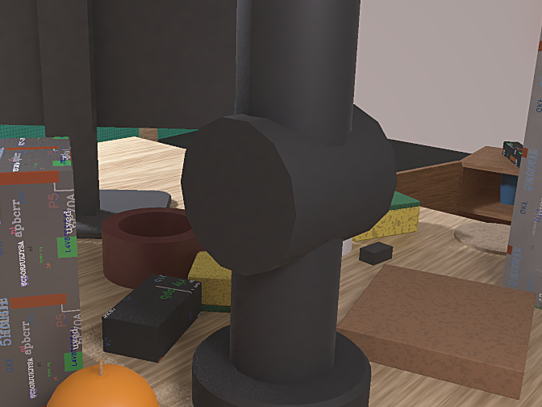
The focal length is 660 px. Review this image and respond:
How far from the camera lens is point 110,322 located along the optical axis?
50.1cm

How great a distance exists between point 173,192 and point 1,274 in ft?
1.816

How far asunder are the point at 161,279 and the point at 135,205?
0.925 feet

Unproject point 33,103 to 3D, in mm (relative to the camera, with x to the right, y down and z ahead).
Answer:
(-281, -118, 774)

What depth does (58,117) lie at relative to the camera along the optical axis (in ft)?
2.474

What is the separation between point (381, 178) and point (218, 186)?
10.0cm

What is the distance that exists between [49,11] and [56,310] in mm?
438

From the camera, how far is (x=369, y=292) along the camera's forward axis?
58.3 centimetres

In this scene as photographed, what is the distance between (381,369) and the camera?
507 mm

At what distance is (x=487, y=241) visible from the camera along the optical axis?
2.557 ft

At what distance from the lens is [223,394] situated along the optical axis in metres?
0.407

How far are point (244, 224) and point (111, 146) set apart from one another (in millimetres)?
870

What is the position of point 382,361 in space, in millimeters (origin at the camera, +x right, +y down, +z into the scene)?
(85, 121, 512)

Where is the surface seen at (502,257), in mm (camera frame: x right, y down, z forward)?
(254, 59, 743)

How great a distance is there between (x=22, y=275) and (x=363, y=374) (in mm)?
223

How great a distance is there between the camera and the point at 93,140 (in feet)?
2.525

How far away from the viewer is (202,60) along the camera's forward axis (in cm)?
77.0

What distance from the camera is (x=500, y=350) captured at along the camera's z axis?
1.632ft
